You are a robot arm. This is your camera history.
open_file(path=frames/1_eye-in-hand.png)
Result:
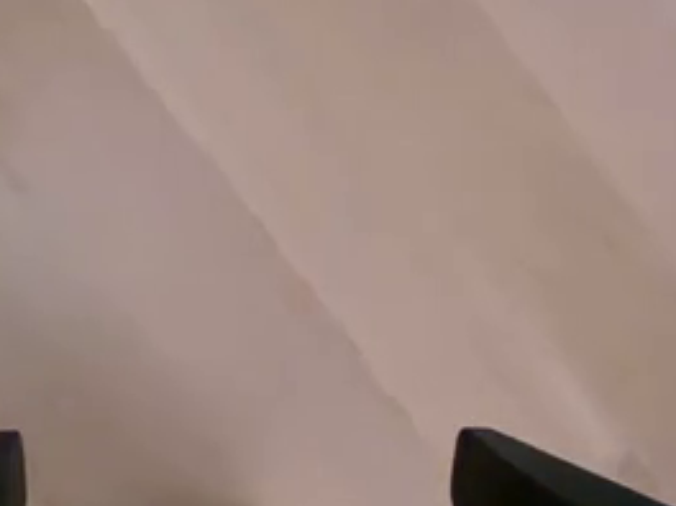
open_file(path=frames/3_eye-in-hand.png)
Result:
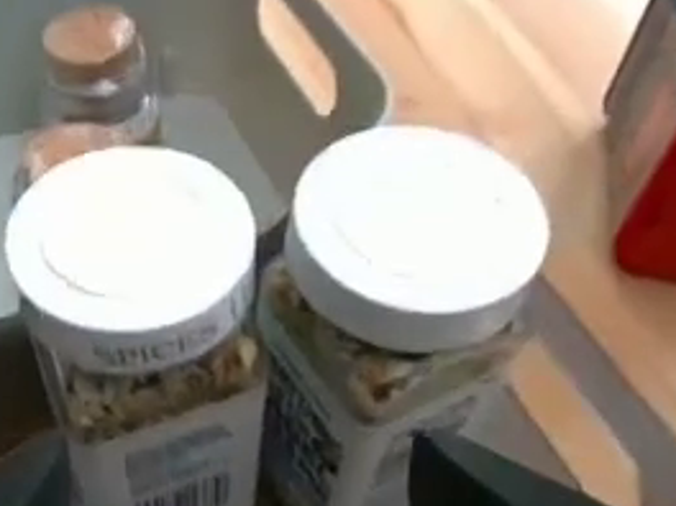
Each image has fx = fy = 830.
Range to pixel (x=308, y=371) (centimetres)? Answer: 17 cm
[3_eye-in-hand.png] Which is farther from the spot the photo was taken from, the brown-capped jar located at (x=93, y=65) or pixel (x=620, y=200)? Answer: pixel (x=620, y=200)
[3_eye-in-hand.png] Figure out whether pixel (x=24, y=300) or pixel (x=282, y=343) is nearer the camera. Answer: pixel (x=24, y=300)
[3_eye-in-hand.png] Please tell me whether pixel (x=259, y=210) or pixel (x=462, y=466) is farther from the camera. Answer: pixel (x=259, y=210)
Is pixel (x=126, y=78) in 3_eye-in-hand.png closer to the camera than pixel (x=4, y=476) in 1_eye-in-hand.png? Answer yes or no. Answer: no
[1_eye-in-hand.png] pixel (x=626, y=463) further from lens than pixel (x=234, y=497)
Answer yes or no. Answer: yes
